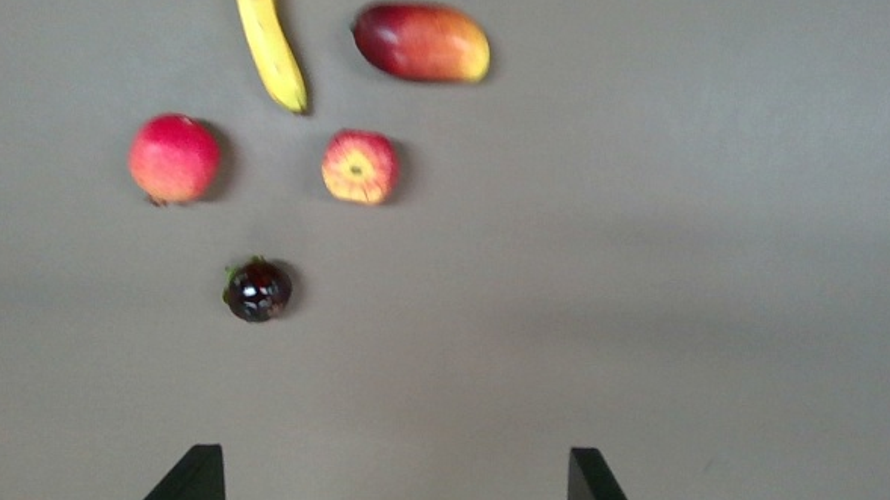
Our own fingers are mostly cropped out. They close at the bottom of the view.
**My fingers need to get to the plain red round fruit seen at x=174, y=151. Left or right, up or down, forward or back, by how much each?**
left by 21.6 cm, up by 12.2 cm and forward by 35.8 cm

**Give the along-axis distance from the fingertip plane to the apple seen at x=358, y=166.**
35.5 cm

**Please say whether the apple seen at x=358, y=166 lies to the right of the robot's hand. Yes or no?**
no

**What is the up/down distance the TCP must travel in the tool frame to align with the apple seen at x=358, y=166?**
up by 10.9 cm

